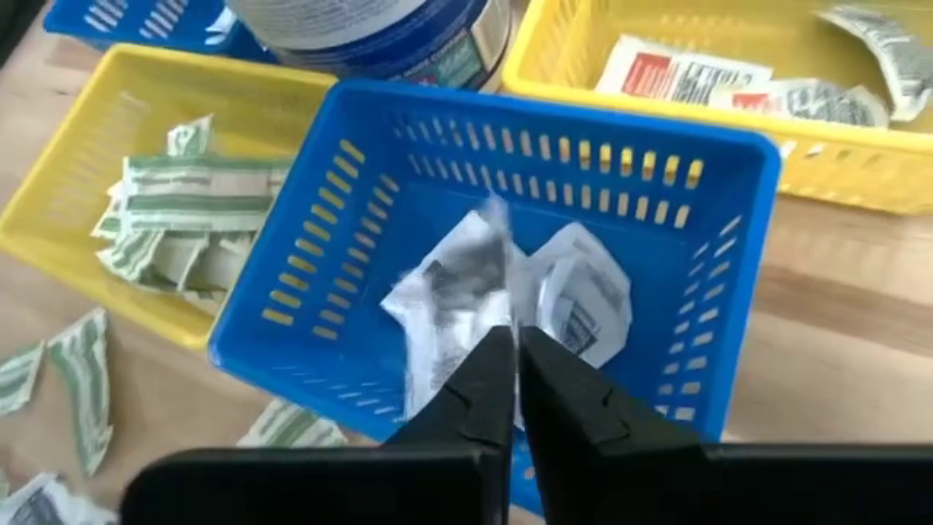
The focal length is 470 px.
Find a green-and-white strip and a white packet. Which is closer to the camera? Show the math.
Green-and-white strip: pixel (79, 344), depth ≈ 25.3 cm
White packet: pixel (656, 72), depth ≈ 19.8 cm
Depths: 19.8 < 25.3
Closer to the camera: white packet
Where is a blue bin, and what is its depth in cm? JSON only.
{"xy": [665, 183], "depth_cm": 15.6}
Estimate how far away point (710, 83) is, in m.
0.190
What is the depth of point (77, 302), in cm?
26.7
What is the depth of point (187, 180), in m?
0.205
